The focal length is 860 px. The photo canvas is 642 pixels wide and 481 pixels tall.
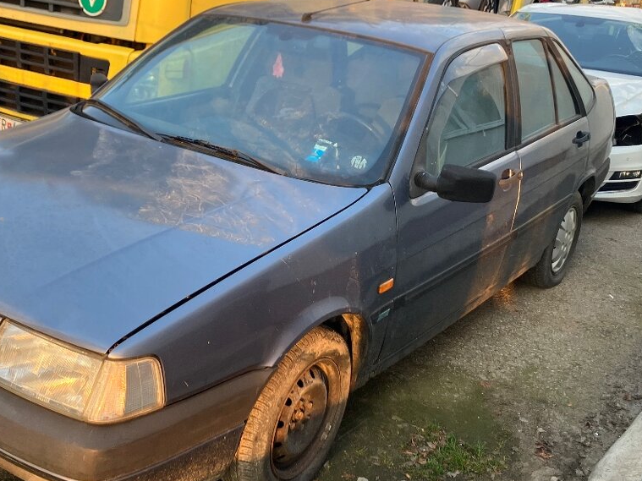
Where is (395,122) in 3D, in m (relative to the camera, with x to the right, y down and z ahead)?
(0.30, -0.48, 3.57)

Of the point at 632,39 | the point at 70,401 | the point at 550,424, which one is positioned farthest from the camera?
the point at 632,39

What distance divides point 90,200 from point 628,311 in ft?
12.5

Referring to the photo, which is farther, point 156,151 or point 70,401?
point 156,151

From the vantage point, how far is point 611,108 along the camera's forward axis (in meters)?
6.16

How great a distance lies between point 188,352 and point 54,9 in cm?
392

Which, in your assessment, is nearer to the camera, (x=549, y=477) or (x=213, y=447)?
(x=213, y=447)

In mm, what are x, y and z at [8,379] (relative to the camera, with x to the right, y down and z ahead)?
(-891, 397, 2414)

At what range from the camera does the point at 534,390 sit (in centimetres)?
440

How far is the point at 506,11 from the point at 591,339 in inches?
327

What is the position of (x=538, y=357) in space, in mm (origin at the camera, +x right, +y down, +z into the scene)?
(1168, 629, 4780)

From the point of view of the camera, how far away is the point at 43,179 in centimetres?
311

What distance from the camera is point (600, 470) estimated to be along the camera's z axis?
353 cm

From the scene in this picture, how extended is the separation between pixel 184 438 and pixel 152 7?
3520mm

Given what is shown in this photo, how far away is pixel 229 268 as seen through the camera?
2696 millimetres

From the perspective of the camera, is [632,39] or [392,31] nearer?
[392,31]

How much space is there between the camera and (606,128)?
585 centimetres

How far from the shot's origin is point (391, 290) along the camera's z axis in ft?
11.2

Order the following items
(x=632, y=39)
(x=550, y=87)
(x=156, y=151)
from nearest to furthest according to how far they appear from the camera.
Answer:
1. (x=156, y=151)
2. (x=550, y=87)
3. (x=632, y=39)

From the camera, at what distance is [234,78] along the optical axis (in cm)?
389

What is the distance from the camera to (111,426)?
2.35m

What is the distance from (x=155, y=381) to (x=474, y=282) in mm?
2179

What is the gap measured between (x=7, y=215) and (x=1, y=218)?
0.03m
